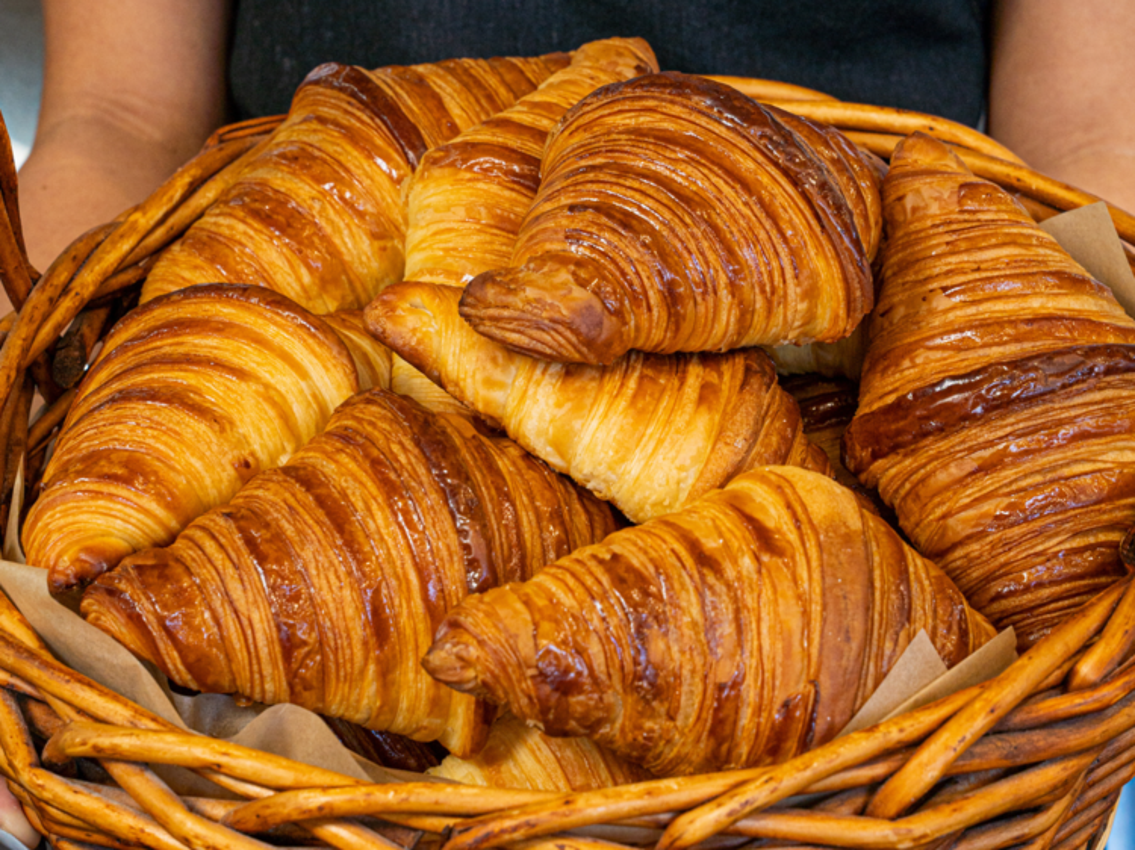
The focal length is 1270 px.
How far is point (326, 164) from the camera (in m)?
0.489
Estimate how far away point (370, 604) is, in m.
0.371
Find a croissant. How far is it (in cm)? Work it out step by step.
Pixel: (708, 629)
Edge pixels: (436, 675), (954, 589)
Span in the image = √((954 - 436)² + (675 - 589)²) = 525 px
True span ≈ 14.5 cm
Depth = focal length · true span / span in the image = 1270 · 14.5 / 525 = 35.1 cm
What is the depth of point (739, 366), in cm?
42.2
